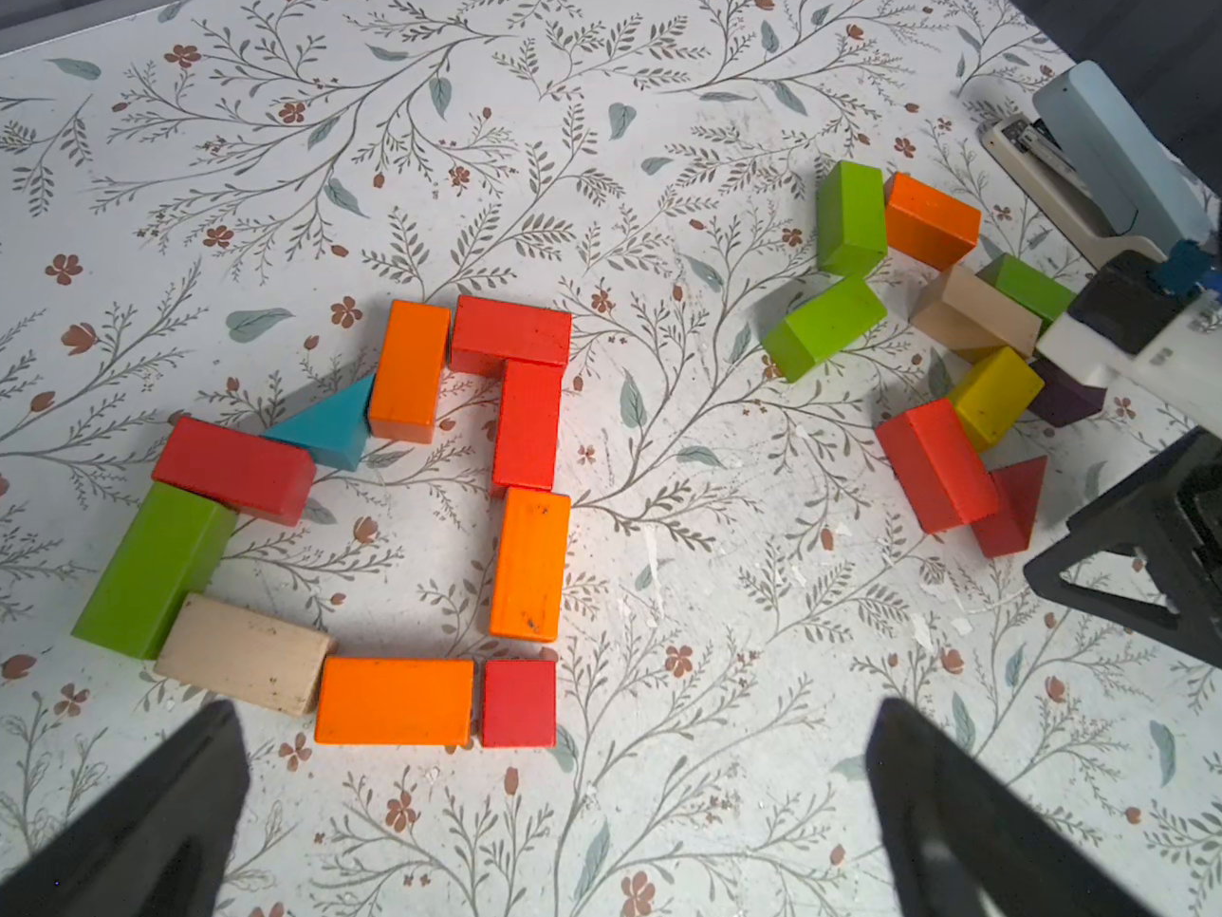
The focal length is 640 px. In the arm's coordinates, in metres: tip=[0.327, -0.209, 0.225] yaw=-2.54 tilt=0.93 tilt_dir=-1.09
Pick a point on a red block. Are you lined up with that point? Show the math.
Red block: pixel (228, 466)
Going straight down, the gripper lands at: (487, 711)
Gap right in the picture ≈ -0.116 m
Gap up in the picture ≈ 0.089 m
Picture right, in the arm's axes = (cos(yaw), sin(yaw)) = (cos(-2.54), sin(-2.54)) = (-0.824, -0.566)
Picture up, in the arm's axes = (-sin(yaw), cos(yaw)) = (0.566, -0.824)
Move = gap right × picture right + gap up × picture up = -0.116 × (-0.824, -0.566) + 0.089 × (0.566, -0.824) = (0.146, -0.008) m
Goal = tip + move = (0.327, -0.209) + (0.146, -0.008) = (0.473, -0.217) m
Length of the move = √(0.146² + (-0.008)²) = 0.146 m
Lined up (within 0.02 m)? 0.146 ≥ 0.02, so no
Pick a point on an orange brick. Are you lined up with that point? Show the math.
Orange brick: pixel (405, 395)
Going straight down, the gripper lands at: (487, 711)
Gap right in the picture ≈ -0.043 m
Gap up in the picture ≈ 0.124 m
Picture right, in the arm's axes = (cos(yaw), sin(yaw)) = (cos(-2.54), sin(-2.54)) = (-0.824, -0.566)
Picture up, in the arm's axes = (-sin(yaw), cos(yaw)) = (0.566, -0.824)
Move = gap right × picture right + gap up × picture up = -0.043 × (-0.824, -0.566) + 0.124 × (0.566, -0.824) = (0.106, -0.078) m
Goal = tip + move = (0.327, -0.209) + (0.106, -0.078) = (0.433, -0.287) m
Length of the move = √(0.106² + (-0.078)²) = 0.132 m
Lined up (within 0.02 m)? 0.132 ≥ 0.02, so no
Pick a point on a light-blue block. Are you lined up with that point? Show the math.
Light-blue block: pixel (329, 430)
Going straight down, the gripper lands at: (487, 711)
Gap right in the picture ≈ -0.076 m
Gap up in the picture ≈ 0.107 m
Picture right, in the arm's axes = (cos(yaw), sin(yaw)) = (cos(-2.54), sin(-2.54)) = (-0.824, -0.566)
Picture up, in the arm's axes = (-sin(yaw), cos(yaw)) = (0.566, -0.824)
Move = gap right × picture right + gap up × picture up = -0.076 × (-0.824, -0.566) + 0.107 × (0.566, -0.824) = (0.123, -0.045) m
Goal = tip + move = (0.327, -0.209) + (0.123, -0.045) = (0.450, -0.254) m
Length of the move = √(0.123² + (-0.045)²) = 0.131 m
Lined up (within 0.02 m)? 0.131 ≥ 0.02, so no
